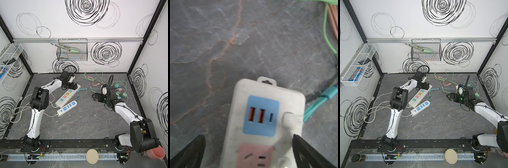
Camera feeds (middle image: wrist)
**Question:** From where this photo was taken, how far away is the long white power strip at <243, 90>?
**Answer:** Approximately 0.092 m

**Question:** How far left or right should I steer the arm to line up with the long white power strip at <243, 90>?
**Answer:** 0.004 m left

